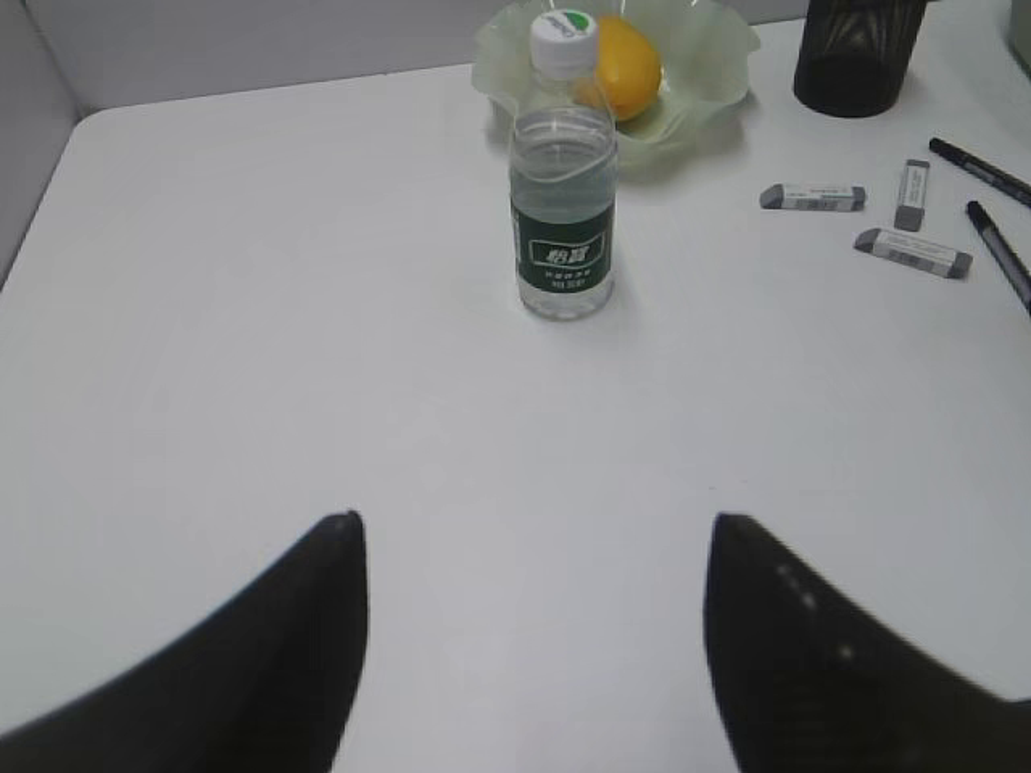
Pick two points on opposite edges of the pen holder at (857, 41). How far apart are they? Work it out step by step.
Physical size ≈ 7.5 cm
Edge pixels: (803, 42), (907, 63)
Size in the image = √((907 − 803)² + (63 − 42)²) = 106 px
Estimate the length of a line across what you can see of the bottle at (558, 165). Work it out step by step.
Physical size ≈ 5.5 cm
Edge pixels: (509, 165), (616, 165)
Size in the image = 616 − 509 = 107 px
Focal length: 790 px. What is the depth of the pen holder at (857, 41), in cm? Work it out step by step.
Distance = focal length × physical size ÷ size in the image = 790 × 7.5 ÷ 106 = 55.9 cm
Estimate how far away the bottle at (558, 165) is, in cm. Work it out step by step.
Distance = focal length × physical size ÷ size in the image = 790 × 5.5 ÷ 107 = 40.6 cm
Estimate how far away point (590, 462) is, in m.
0.412
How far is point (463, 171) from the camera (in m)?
0.589
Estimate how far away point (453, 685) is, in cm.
34.2
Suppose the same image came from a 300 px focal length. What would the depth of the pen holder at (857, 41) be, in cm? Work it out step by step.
Distance = focal length × physical size ÷ size in the image = 300 × 7.5 ÷ 106 = 21.2 cm
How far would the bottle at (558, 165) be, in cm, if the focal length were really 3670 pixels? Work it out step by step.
Distance = focal length × physical size ÷ size in the image = 3670 × 5.5 ÷ 107 = 188.6 cm
